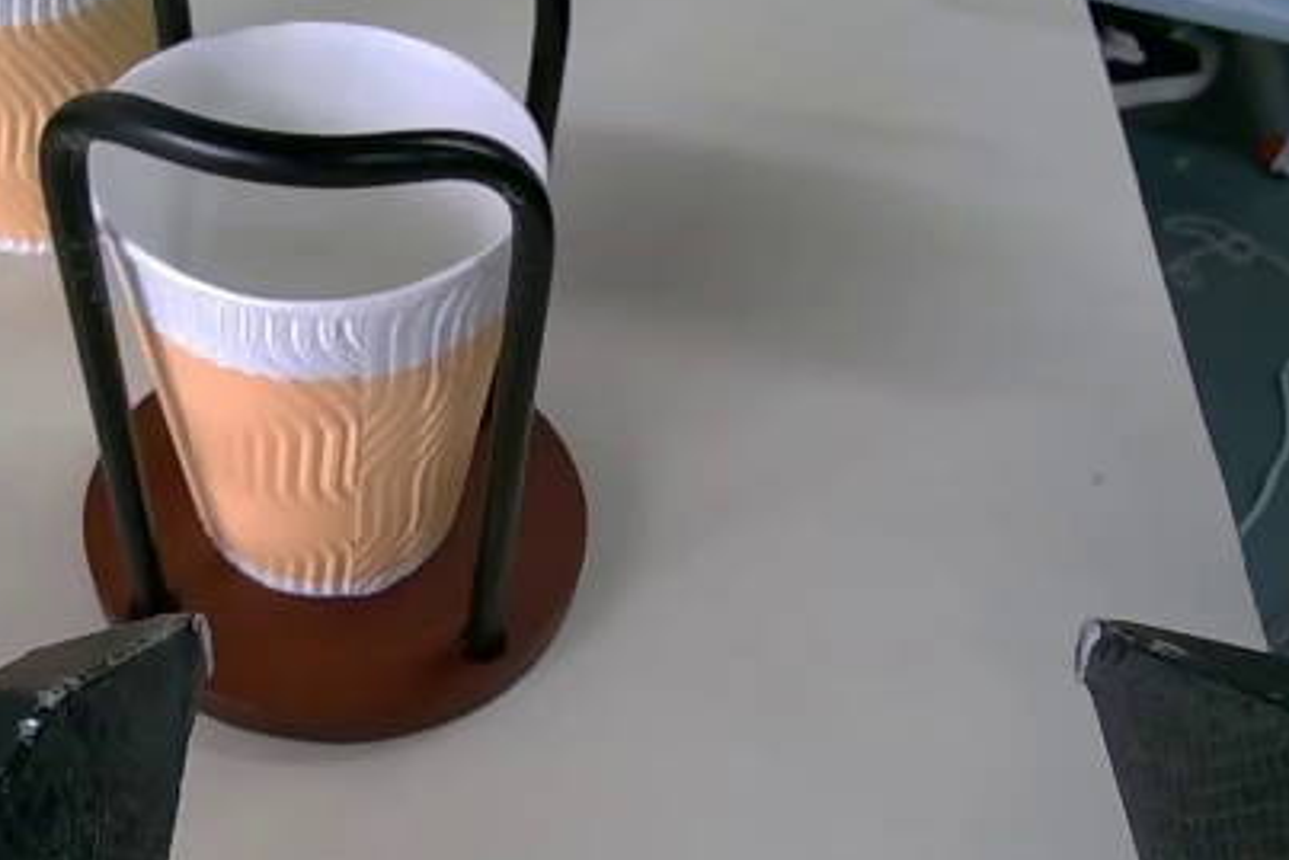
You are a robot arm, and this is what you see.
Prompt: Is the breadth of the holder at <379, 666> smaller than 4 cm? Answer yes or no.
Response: No

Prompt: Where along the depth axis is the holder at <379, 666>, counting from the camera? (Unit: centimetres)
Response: 24.5 cm

